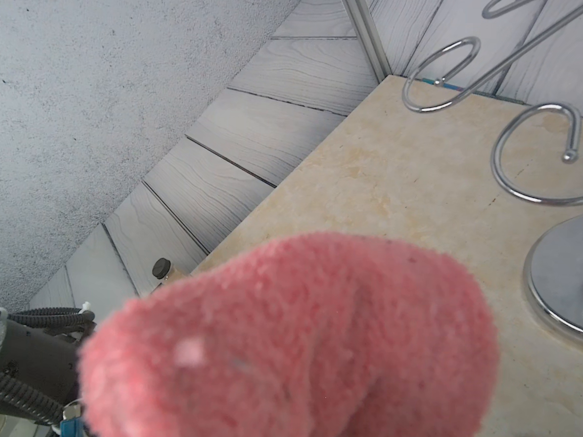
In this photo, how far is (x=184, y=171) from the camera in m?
0.696

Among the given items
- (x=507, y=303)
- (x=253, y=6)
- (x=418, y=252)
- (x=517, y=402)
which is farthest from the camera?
(x=253, y=6)

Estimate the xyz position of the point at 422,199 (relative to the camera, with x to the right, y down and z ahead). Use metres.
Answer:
(0.204, -0.026, 0.538)

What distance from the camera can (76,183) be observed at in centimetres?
62.0

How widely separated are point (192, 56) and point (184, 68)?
0.025 meters

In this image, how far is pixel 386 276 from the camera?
0.067m

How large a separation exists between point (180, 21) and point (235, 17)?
0.102 m

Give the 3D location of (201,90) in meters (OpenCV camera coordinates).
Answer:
(-0.179, -0.232, 0.653)

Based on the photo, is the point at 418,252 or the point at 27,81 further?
the point at 27,81

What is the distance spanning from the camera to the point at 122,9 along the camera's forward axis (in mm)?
545

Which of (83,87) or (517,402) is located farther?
(83,87)

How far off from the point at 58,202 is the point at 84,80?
0.224 meters

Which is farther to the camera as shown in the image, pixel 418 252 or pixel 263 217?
pixel 263 217

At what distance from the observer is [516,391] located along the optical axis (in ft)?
1.128

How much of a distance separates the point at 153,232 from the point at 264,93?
373 mm

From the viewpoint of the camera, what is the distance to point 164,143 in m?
0.661

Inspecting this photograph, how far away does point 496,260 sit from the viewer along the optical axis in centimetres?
42.8

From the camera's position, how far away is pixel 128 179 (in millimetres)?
660

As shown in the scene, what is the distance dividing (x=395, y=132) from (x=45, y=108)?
62.8cm

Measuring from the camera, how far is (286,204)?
706mm

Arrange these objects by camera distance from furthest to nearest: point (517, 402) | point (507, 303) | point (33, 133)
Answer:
point (33, 133)
point (507, 303)
point (517, 402)

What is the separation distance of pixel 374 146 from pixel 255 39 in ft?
0.987

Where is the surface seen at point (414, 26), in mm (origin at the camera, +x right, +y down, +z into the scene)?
(219, -321, 633)
